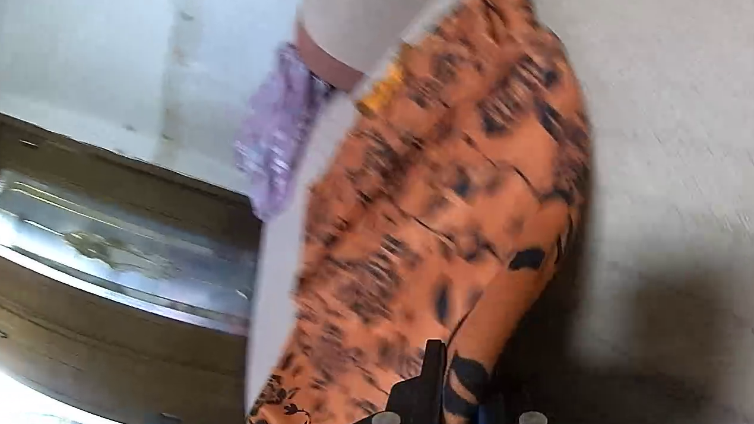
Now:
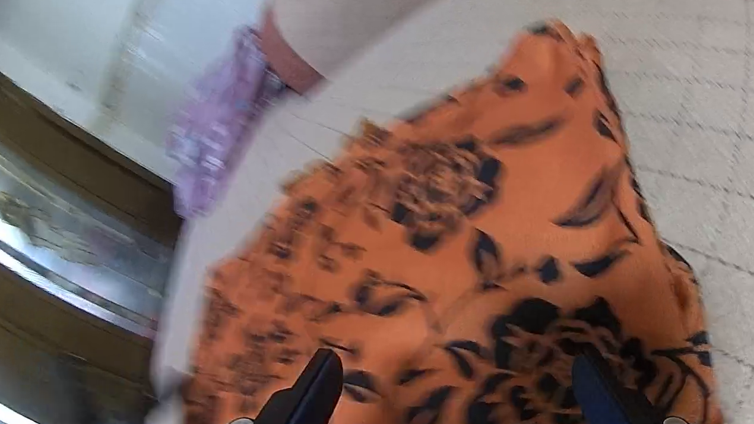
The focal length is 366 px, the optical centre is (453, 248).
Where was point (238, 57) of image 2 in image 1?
[283, 70]
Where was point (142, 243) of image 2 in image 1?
[224, 251]
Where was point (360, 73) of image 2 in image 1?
hidden
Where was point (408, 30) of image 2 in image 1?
[426, 16]
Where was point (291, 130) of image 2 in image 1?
[343, 123]
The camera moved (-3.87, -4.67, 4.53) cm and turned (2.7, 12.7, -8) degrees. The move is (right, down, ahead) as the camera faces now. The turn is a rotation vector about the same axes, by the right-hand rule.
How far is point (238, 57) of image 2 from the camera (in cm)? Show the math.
Same point in image 1: (283, 70)
Lens distortion: too large to triangulate
Depth by eye ≈ 65.4 cm
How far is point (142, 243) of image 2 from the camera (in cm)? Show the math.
Same point in image 1: (224, 251)
Lens distortion: too large to triangulate
Depth by eye ≈ 97.2 cm
